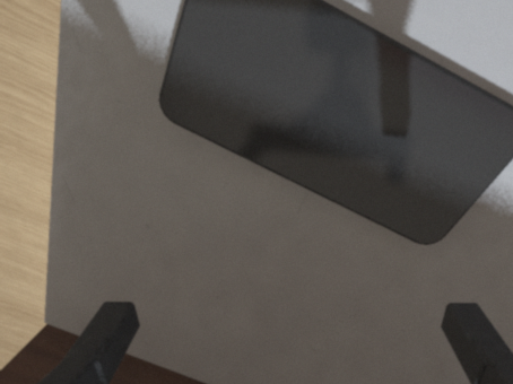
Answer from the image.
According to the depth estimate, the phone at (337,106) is 138 millimetres from the camera.
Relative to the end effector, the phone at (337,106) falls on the right.
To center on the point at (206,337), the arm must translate left.
